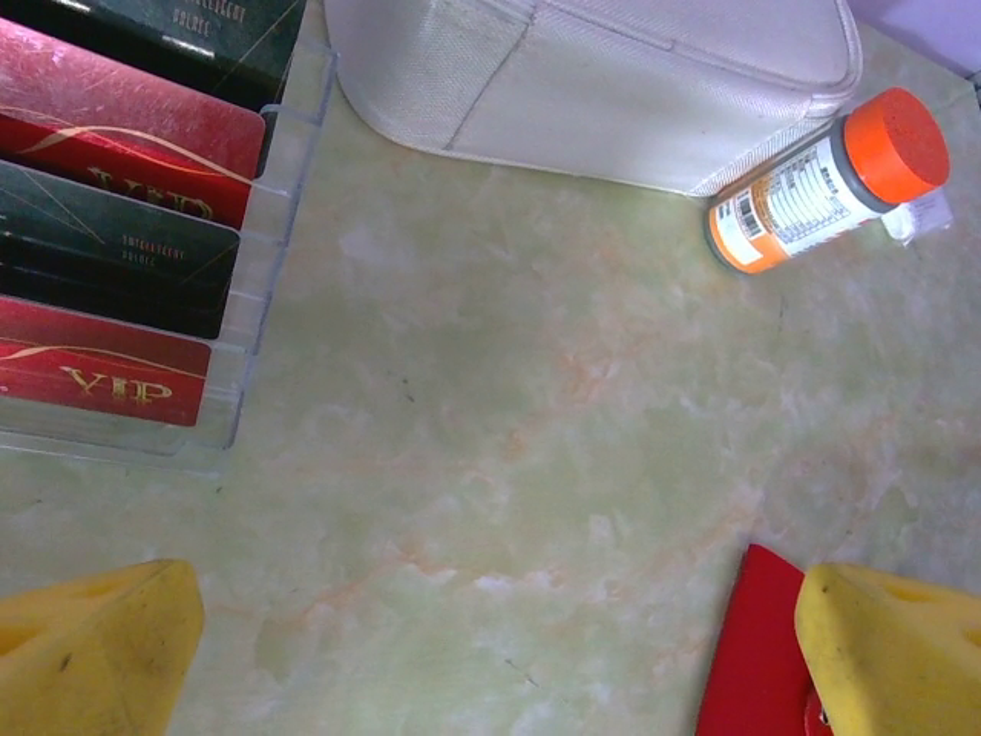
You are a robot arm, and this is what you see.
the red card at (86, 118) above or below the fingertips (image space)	above
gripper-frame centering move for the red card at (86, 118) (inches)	left 3.9 and up 2.2
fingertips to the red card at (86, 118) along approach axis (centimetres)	8.2
